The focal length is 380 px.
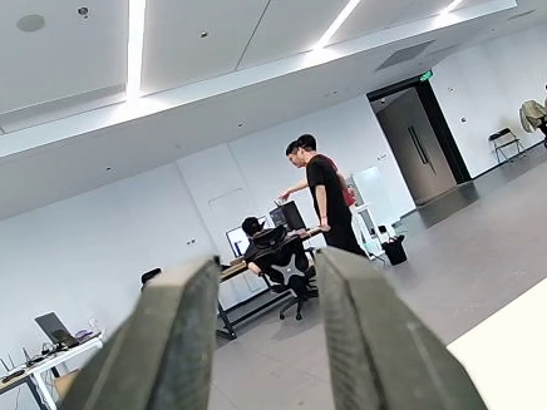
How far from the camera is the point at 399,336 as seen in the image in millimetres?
62

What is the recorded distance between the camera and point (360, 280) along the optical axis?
7.4 centimetres

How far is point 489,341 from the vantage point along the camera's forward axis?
51.2 cm

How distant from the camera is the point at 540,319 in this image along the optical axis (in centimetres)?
51.5

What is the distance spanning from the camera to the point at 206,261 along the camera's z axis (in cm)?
8.6

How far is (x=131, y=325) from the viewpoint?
6.4 cm

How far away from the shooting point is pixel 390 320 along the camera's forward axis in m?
0.07

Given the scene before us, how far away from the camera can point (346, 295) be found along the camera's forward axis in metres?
0.07
